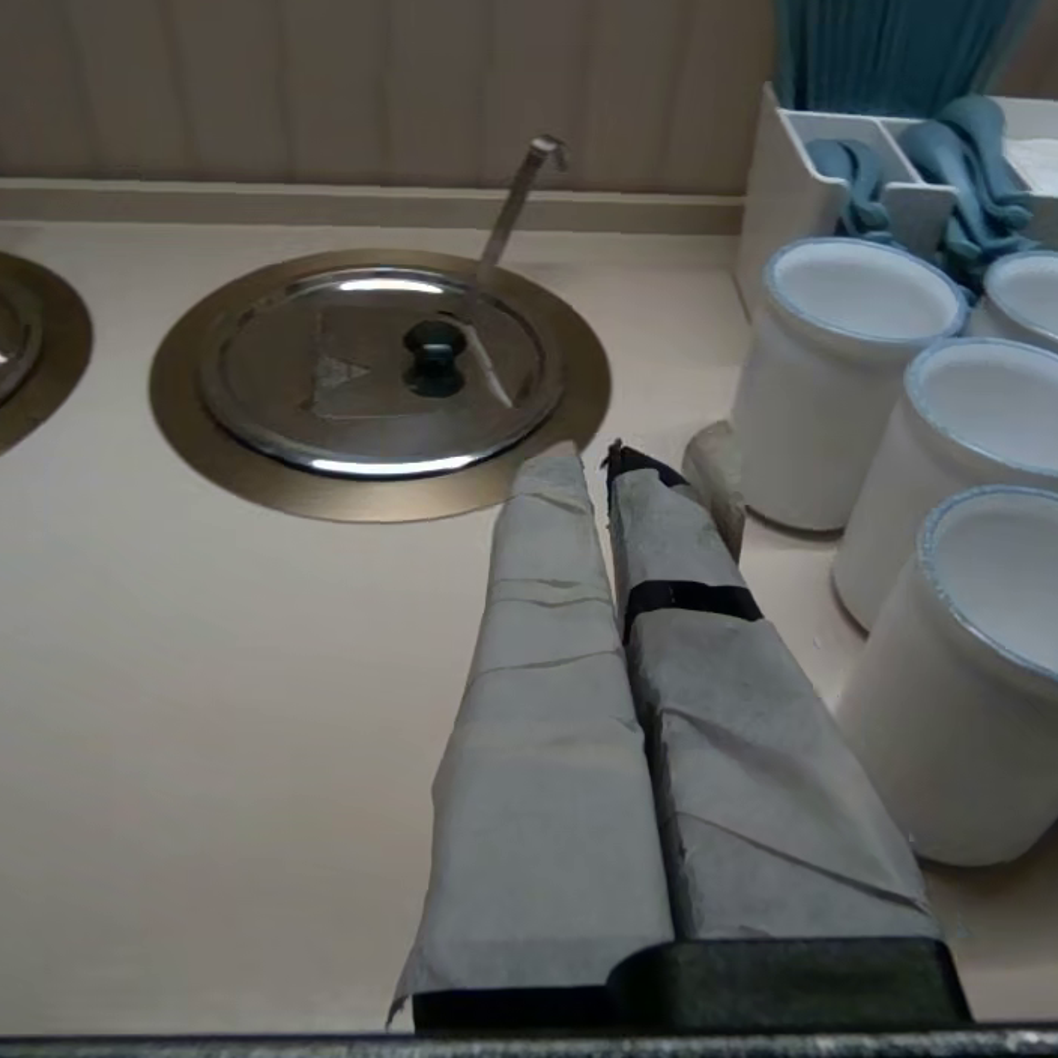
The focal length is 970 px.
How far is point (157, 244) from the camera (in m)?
0.78
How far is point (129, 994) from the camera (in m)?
0.39
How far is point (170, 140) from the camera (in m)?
0.77
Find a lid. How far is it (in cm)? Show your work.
Pixel: (380, 376)
Edges: (197, 371), (561, 371)
Apparent span = 561 - 197 = 364 px
True span ~ 24.9 cm
Distance from the camera = focal length * true span / apparent span = 970 * 24.9 / 364 = 66.4 cm
